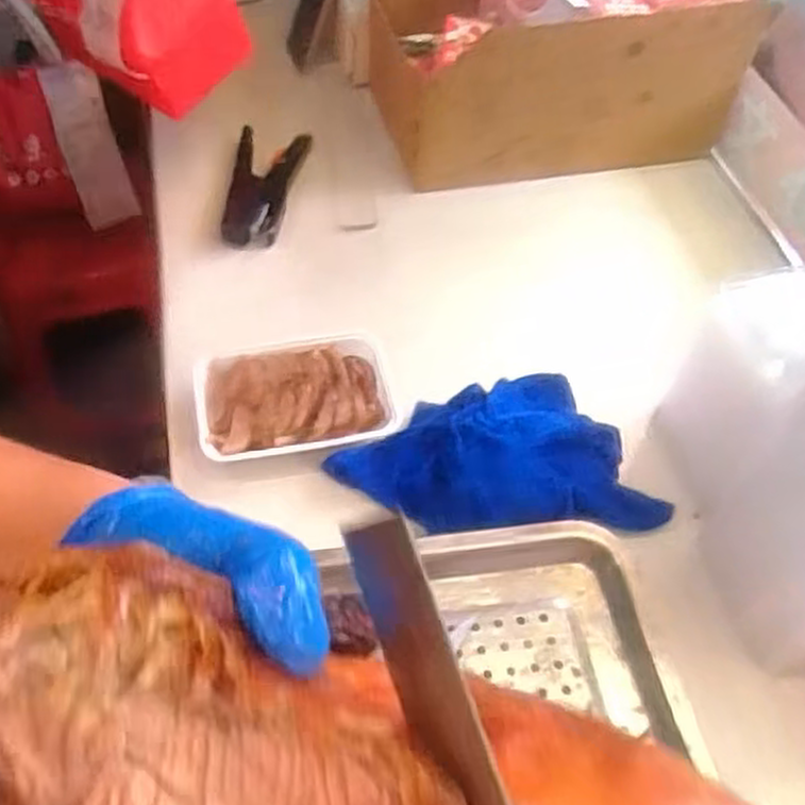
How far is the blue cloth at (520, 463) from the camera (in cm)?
65.7
